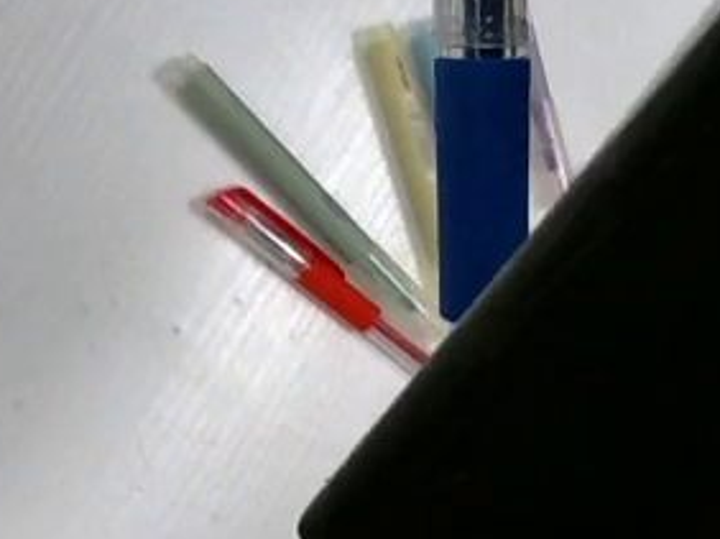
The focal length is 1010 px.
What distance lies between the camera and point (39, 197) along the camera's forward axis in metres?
0.295

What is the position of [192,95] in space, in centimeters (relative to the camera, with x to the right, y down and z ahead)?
(-4.9, -5.1, 31.2)

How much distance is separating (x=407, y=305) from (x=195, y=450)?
3.29 inches

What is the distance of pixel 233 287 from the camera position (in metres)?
0.317

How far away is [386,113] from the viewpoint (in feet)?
1.103

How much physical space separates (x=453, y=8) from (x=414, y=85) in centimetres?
23.9

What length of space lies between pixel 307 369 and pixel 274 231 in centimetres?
4.5

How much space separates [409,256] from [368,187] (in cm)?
2.7

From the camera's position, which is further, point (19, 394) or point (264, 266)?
point (264, 266)

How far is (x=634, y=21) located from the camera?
1.249ft

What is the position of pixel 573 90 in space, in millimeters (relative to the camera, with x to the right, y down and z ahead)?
(79, -66, 368)

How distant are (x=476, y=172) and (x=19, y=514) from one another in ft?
0.749

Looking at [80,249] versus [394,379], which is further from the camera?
[394,379]

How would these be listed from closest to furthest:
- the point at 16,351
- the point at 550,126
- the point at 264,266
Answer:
the point at 16,351, the point at 264,266, the point at 550,126

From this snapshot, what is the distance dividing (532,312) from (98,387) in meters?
0.258

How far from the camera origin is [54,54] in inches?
11.69

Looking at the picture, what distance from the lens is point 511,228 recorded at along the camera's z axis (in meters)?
0.107

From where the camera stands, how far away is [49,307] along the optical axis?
0.968 ft

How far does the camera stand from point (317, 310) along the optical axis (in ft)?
1.074

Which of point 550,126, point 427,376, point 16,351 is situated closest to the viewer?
point 427,376

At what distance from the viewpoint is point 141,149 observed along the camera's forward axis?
306mm

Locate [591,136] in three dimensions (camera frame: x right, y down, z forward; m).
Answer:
(0.087, -0.049, 0.372)
